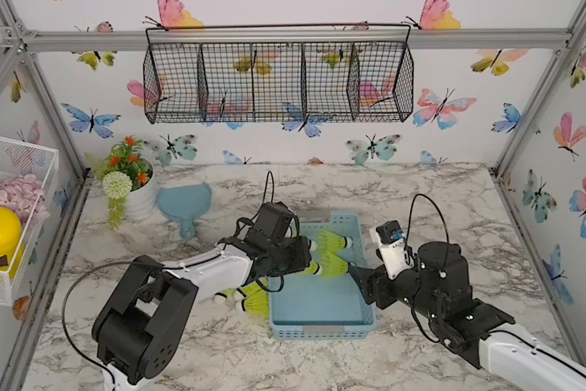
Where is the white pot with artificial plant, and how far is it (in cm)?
(126, 176), 101.5 cm
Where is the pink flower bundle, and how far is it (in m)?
(26, 194), 0.705 m
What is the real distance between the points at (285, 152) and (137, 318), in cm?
76.6
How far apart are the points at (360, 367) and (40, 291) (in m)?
0.76
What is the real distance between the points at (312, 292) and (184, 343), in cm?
29.5
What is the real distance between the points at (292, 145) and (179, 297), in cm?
75.0
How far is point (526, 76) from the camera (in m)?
1.04
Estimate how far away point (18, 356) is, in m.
0.95
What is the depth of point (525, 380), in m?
0.54
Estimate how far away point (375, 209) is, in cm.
115.5
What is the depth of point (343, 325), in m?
0.86
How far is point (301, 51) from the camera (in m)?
0.95
